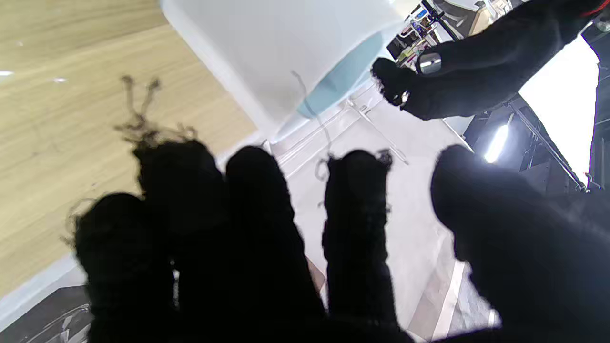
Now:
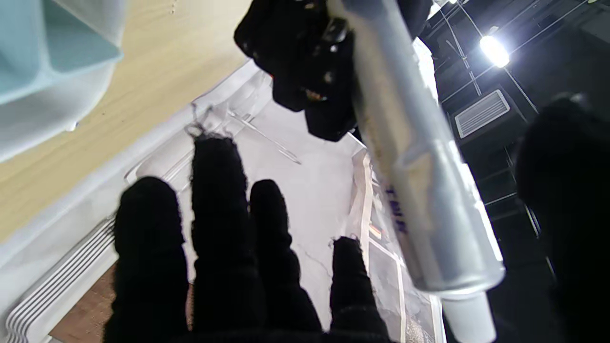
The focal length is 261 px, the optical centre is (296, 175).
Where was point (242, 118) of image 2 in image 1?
[360, 109]
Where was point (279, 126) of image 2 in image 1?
[392, 122]
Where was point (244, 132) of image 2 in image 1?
[359, 123]
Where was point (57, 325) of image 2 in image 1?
hidden
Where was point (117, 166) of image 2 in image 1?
[259, 135]
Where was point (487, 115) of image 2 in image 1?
out of view
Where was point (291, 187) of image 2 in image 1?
[394, 184]
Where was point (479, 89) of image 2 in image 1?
out of view
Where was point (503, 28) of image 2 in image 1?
out of view
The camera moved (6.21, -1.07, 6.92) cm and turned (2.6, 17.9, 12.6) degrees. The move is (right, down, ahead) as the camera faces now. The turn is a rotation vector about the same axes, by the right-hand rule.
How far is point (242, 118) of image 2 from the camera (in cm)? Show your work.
In image 1: (360, 109)
Lens distortion: small
Without the rotation = (360, 109) rotated by (-2.6, -17.9, -12.6) degrees = (263, 119)
Disparity in x = 263 - 242 = 21 px
Pixels from centre = 263 - 296 = -33 px
Depth = (focal length · move right - pixels from centre · move ahead) / disparity = (261 · 6.21 - (-33) · 6.92) / 21 = (1620.81 - (-228.36)) / 21 = 1849.17 / 21 = 88.1 cm
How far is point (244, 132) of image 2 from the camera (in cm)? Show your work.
In image 1: (359, 123)
Lens distortion: small
Without the rotation = (359, 123) rotated by (-2.6, -17.9, -12.6) degrees = (266, 133)
Disparity in x = 266 - 244 = 22 px
Pixels from centre = 266 - 296 = -30 px
Depth = (focal length · move right - pixels from centre · move ahead) / disparity = (261 · 6.21 - (-30) · 6.92) / 22 = (1620.81 - (-207.6)) / 22 = 1828.41 / 22 = 83.1 cm
